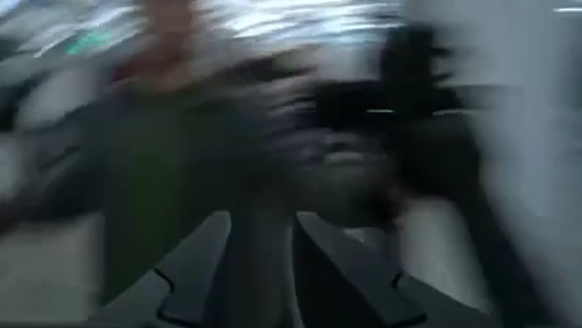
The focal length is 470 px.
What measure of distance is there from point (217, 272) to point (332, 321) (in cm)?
2.4

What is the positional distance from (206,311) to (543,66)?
2562 mm

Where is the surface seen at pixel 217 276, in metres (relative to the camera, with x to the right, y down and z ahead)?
(-0.012, 0.018, 0.074)

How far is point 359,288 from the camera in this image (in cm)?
7.3

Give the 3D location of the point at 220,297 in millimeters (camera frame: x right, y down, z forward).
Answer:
(-12, 23, 79)

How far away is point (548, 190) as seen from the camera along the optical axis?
243.6cm

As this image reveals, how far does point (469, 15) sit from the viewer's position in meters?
2.269

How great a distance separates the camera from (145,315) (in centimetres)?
5.9

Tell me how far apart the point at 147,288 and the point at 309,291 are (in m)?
0.038

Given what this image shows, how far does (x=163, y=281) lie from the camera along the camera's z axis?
0.229 feet

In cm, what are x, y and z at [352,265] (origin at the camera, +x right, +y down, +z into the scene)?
(1.0, 1.7, 7.9)

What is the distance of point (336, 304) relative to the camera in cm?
8.2

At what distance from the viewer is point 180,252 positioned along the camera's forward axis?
0.264 ft

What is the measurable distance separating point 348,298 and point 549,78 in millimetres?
2568

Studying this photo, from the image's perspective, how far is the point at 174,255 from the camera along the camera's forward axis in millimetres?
80

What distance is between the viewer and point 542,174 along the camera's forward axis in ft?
7.943
